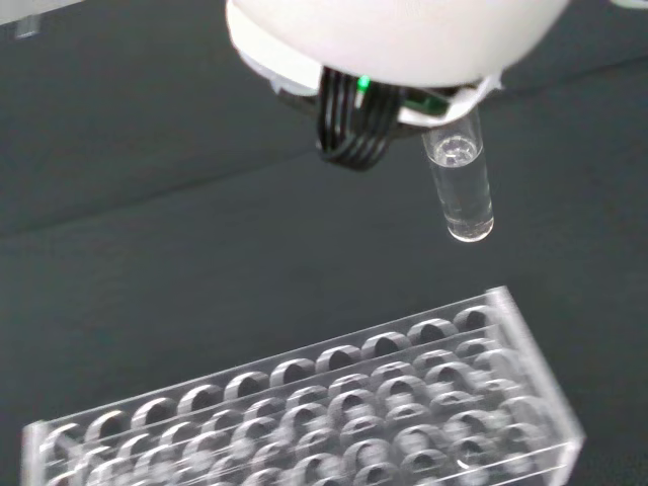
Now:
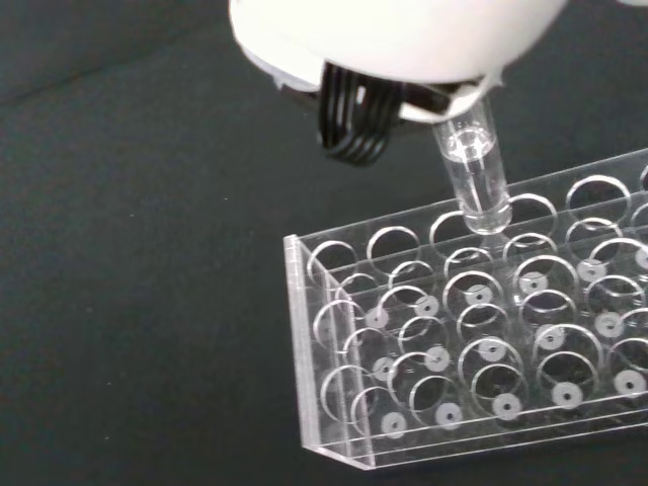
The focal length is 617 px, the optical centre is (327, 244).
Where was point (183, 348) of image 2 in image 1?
out of view
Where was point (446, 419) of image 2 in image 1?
out of view
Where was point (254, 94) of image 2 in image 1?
[47, 291]
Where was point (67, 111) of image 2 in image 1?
out of view
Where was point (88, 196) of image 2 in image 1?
out of view
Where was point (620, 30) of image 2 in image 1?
[317, 252]
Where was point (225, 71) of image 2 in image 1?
[25, 271]
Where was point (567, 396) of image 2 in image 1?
out of view
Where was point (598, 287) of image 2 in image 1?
[283, 449]
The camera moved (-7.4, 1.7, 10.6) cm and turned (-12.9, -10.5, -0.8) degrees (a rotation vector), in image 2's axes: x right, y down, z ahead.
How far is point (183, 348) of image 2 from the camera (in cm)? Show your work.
In image 1: out of view, so can't triangulate
Depth by eye: about 32.2 cm
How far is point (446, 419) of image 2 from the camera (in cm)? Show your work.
In image 1: out of view, so can't triangulate
Depth by eye: about 26.4 cm
